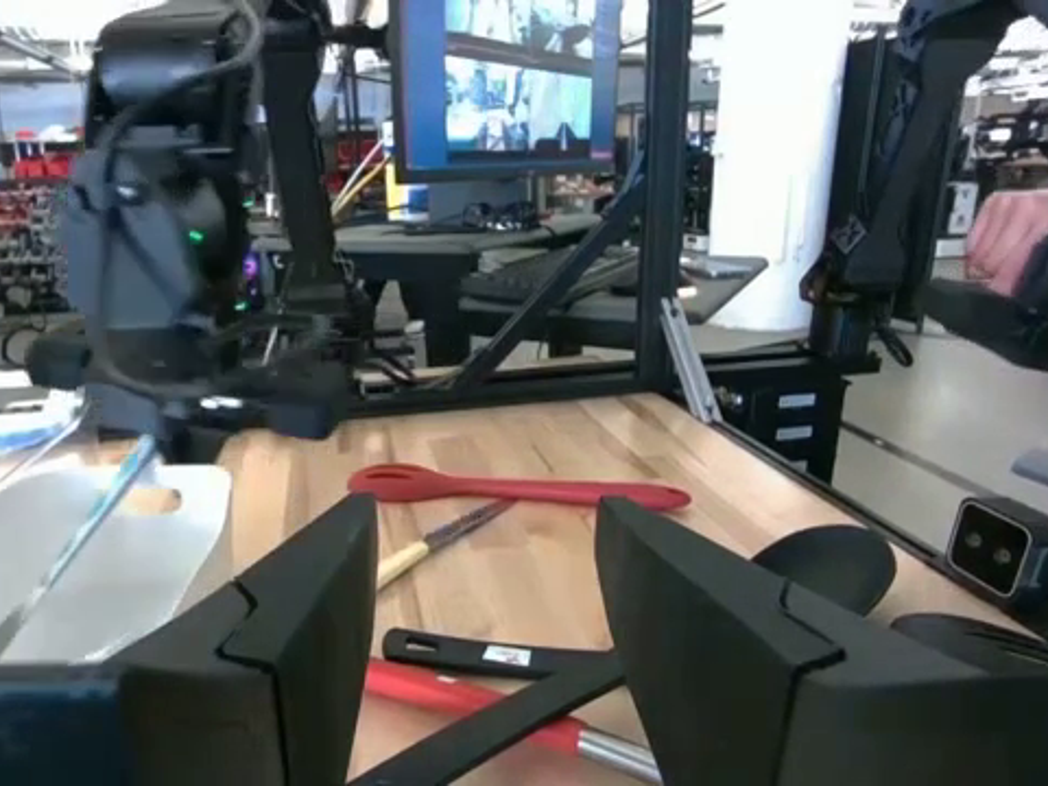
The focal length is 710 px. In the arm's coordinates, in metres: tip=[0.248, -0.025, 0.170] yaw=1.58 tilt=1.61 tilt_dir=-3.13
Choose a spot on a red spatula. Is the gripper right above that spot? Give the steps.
Red spatula: pixel (396, 481)
Where the gripper would land: below the image
Offset right in the image ≈ -0.034 m
Offset up in the image ≈ 0.311 m
Image right, in the arm's axes = (cos(yaw), sin(yaw)) = (cos(1.58), sin(1.58)) = (-0.009, 1.000)
Image up, in the arm's axes = (-sin(yaw), cos(yaw)) = (-1.000, -0.009)
Move = offset right × image right + offset up × image up = -0.034 × (-0.009, 1.000) + 0.311 × (-1.000, -0.009) = (-0.311, -0.037) m
New position = tip + move = (0.248, -0.025) + (-0.311, -0.037) = (-0.063, -0.062) m
Length of the move = √((-0.311)² + (-0.037)²) = 0.313 m
Lined up (within 0.02 m)? 0.313 ≥ 0.02, so no
